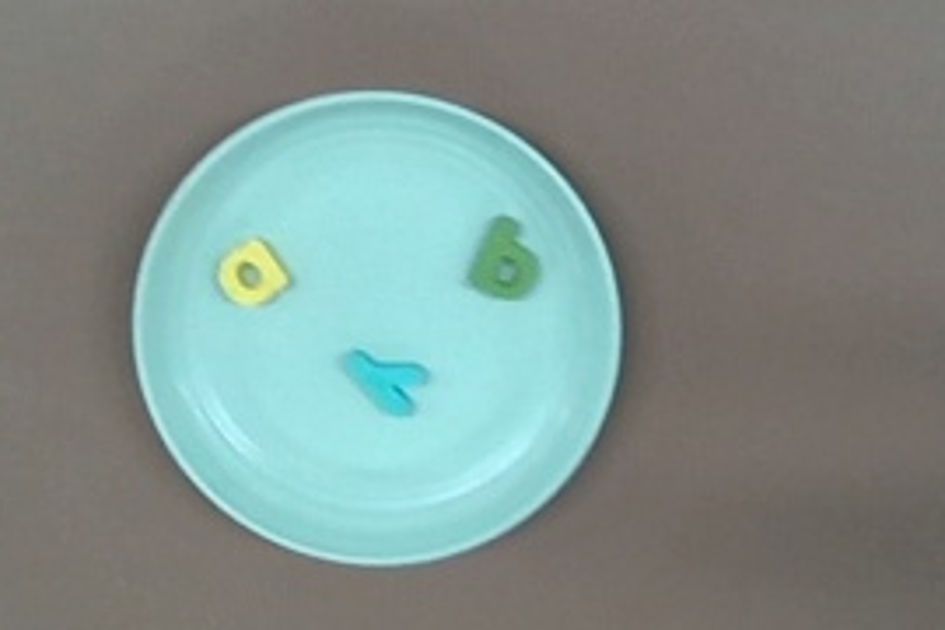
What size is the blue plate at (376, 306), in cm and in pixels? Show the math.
Real size ≈ 19.7 cm
Edges: (134, 329), (617, 329)
Apparent size = 617 - 134 = 483 px
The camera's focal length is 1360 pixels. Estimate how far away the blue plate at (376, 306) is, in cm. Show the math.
Depth = focal length * real size / apparent size = 1360 * 19.7 / 483 = 55.5 cm
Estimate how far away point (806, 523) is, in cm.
59.0
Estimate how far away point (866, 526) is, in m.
0.590
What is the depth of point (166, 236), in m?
0.545
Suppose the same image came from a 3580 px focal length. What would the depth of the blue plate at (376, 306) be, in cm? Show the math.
Depth = focal length * real size / apparent size = 3580 * 19.7 / 483 = 146.0 cm
